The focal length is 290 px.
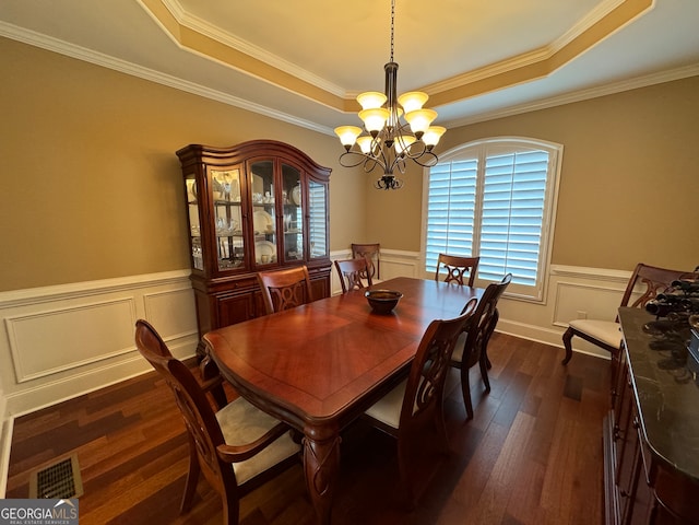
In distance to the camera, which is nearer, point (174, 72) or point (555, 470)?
point (555, 470)

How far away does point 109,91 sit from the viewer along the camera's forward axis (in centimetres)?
214

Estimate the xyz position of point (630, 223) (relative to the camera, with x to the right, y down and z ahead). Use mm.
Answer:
(2528, -349, 2570)

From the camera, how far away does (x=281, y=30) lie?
2.14m

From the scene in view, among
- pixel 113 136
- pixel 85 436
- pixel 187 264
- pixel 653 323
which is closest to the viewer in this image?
pixel 653 323

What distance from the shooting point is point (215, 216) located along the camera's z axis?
2.46 m

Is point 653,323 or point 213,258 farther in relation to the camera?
point 213,258

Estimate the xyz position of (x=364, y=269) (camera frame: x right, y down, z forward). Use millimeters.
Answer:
(144, 69, 2795)

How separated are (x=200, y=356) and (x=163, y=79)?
7.86 feet

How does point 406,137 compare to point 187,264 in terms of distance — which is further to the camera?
point 187,264

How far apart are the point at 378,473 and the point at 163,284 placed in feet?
7.46

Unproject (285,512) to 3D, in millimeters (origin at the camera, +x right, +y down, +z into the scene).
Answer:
(-299, 1170, 1340)

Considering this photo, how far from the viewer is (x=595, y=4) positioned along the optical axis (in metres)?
1.83

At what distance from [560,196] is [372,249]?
222 cm

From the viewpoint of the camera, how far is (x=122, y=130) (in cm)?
222

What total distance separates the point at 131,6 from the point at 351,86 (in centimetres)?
193

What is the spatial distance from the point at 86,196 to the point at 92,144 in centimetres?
38

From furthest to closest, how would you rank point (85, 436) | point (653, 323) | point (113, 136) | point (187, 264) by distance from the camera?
1. point (187, 264)
2. point (113, 136)
3. point (85, 436)
4. point (653, 323)

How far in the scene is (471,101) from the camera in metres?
2.86

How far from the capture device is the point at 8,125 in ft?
5.94

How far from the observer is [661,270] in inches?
90.4

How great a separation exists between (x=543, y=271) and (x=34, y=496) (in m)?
4.10

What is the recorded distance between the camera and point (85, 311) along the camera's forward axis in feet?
7.18
